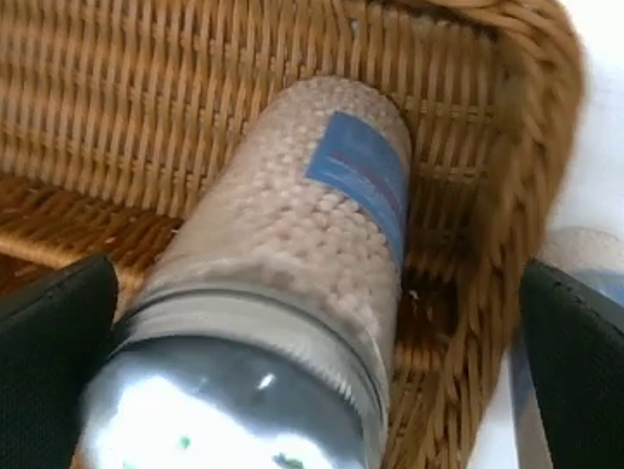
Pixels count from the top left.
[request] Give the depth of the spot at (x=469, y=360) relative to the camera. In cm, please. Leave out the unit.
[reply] 22.3
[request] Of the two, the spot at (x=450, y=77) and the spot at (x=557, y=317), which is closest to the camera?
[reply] spot at (x=557, y=317)
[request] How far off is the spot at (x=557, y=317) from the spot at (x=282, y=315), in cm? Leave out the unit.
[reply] 5.0
